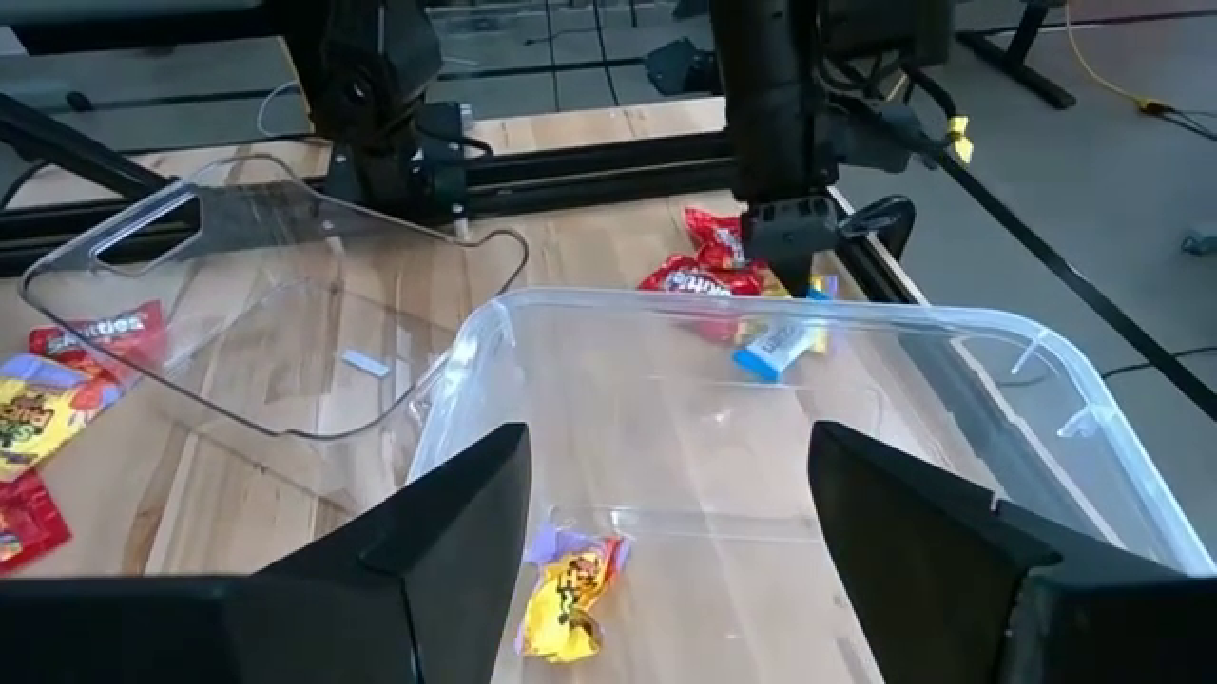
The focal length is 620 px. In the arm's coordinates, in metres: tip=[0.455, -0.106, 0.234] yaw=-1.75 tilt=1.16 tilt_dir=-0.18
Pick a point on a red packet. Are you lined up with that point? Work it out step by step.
Red packet: at (35, 532)
Where the gripper would land, going straight down: below the picture
Offset right in the picture ≈ -0.342 m
Offset up in the picture ≈ 0.109 m
Picture right, in the arm's axes = (cos(yaw), sin(yaw)) = (cos(-1.75), sin(-1.75)) = (-0.178, -0.984)
Picture up, in the arm's axes = (-sin(yaw), cos(yaw)) = (0.984, -0.178)
Move = offset right × picture right + offset up × picture up = -0.342 × (-0.178, -0.984) + 0.109 × (0.984, -0.178) = (0.168, 0.317) m
Goal = tip + move = (0.455, -0.106) + (0.168, 0.317) = (0.623, 0.211) m
Distance to move = √(0.168² + 0.317²) = 0.359 m
Lined up (within 0.02 m)? 0.359 ≥ 0.02, so no
